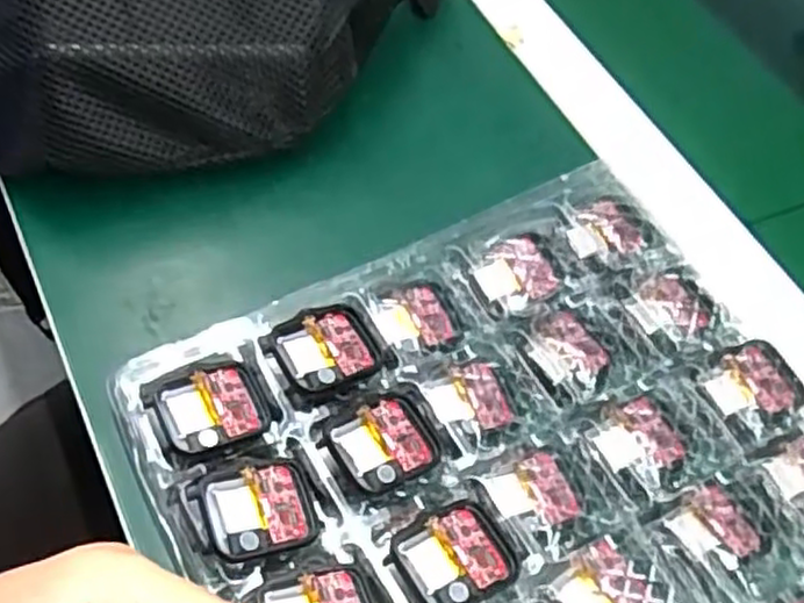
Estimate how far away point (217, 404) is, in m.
0.335
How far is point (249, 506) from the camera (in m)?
0.315
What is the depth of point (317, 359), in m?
0.347
